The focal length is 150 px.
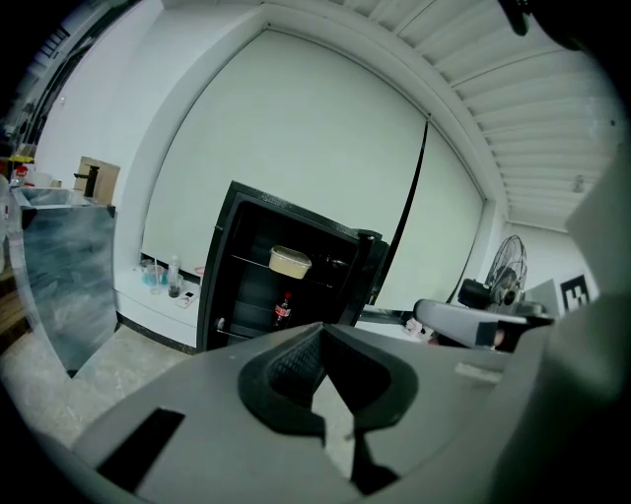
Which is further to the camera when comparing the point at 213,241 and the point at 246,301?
the point at 246,301

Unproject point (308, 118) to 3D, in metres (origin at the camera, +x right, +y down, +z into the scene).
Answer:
(-0.057, -0.880, 0.787)

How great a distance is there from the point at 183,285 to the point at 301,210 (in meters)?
0.97

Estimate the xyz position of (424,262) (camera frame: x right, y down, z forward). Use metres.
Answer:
(1.070, 0.108, 1.289)

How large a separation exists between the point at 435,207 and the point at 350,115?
3.762ft

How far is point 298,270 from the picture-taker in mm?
403

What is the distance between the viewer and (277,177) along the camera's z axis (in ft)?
2.68

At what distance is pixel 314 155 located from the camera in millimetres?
848

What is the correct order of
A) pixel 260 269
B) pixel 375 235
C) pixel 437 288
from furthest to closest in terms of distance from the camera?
pixel 437 288 → pixel 260 269 → pixel 375 235

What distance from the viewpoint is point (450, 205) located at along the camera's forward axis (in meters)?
1.29

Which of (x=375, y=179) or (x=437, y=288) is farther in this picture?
(x=437, y=288)

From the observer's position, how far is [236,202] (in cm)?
30.4

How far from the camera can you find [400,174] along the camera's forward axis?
105.3 cm

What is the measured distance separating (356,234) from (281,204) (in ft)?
0.70

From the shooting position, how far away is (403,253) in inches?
46.58

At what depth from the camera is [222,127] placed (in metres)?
0.66

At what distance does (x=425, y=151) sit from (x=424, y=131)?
0.25 meters

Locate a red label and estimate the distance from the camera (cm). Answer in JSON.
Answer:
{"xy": [284, 308], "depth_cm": 54.8}
